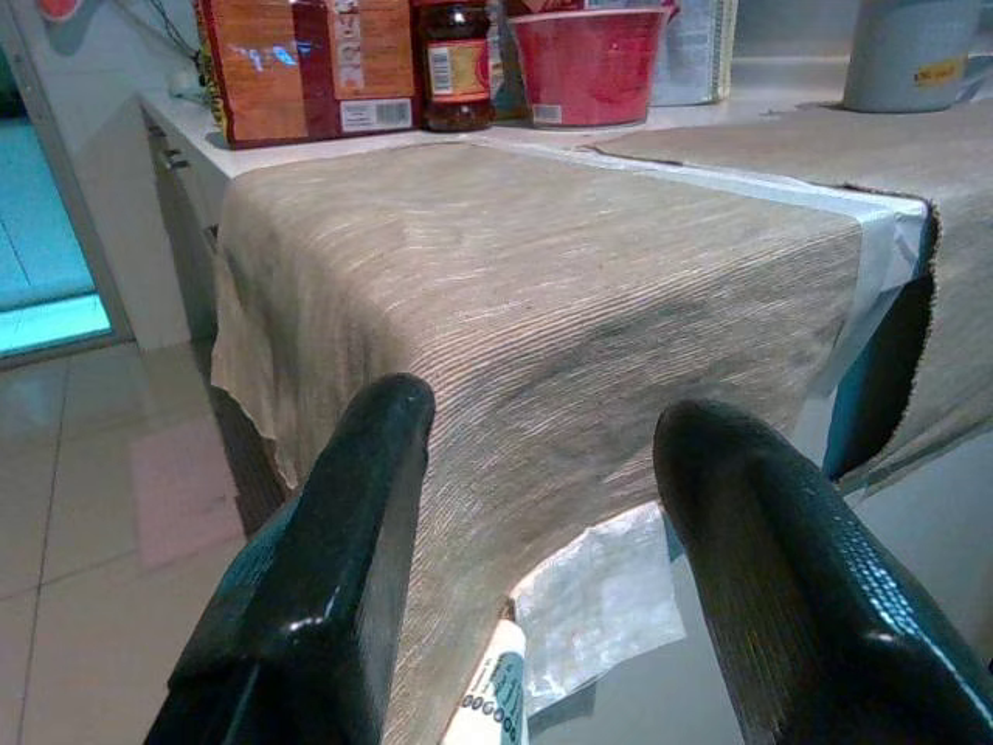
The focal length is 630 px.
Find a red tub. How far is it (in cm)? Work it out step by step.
Location: (587, 61)
Edges: (524, 71), (652, 66)
Apparent span = √((652 - 524)² + (71 - 66)²) = 128 px
True span ≈ 10.6 cm
Depth = focal length · true span / apparent span = 630 · 10.6 / 128 = 52.2 cm
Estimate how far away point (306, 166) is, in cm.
41.6
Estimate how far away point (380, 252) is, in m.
0.23
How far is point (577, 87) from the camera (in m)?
0.51
